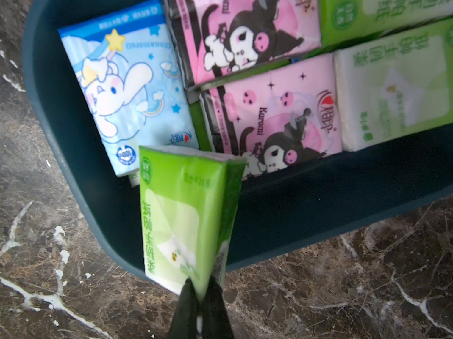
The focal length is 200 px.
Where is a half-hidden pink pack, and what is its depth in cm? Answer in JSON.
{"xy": [272, 114], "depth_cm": 11.0}
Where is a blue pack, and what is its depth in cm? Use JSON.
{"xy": [120, 49], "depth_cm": 10.2}
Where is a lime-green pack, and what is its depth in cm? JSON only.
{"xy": [191, 181], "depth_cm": 8.3}
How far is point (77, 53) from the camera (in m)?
0.102
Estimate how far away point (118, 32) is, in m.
0.100
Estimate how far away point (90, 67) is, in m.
0.103
